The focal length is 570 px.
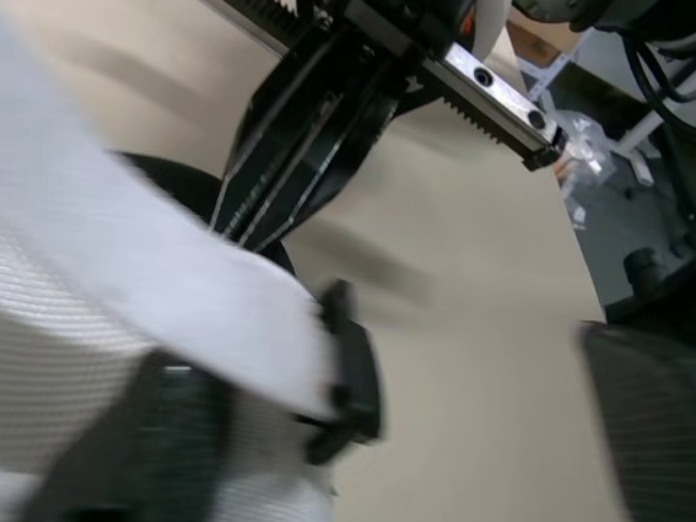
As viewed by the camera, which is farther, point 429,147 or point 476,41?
point 429,147

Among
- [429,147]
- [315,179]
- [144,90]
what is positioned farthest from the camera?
[429,147]

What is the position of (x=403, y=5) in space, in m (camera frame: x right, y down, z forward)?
(0.014, -0.065, 0.148)

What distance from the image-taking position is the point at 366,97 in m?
0.154

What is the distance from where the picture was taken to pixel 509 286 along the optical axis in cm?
22.3

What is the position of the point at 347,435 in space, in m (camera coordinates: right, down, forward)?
(0.000, 0.028, 0.092)

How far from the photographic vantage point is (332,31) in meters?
0.156

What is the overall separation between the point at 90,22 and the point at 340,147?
111 mm

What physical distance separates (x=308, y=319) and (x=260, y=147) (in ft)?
0.176

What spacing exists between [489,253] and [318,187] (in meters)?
0.105

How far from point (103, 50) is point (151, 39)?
0.020 metres

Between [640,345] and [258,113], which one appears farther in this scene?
[258,113]

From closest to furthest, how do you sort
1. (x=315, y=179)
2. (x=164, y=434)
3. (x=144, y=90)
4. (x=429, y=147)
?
(x=164, y=434)
(x=315, y=179)
(x=144, y=90)
(x=429, y=147)

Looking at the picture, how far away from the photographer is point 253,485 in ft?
0.337

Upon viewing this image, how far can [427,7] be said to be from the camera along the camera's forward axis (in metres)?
0.149

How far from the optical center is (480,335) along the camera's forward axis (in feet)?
0.656

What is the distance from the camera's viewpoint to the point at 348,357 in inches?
3.70

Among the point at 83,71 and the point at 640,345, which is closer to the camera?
the point at 640,345

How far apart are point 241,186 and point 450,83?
6.4 centimetres

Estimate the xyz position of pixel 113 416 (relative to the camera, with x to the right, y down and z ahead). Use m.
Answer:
(-0.029, 0.020, 0.071)

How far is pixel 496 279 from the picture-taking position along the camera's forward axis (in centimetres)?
22.1

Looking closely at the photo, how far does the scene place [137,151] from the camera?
0.175 m

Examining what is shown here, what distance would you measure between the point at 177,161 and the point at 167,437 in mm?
127
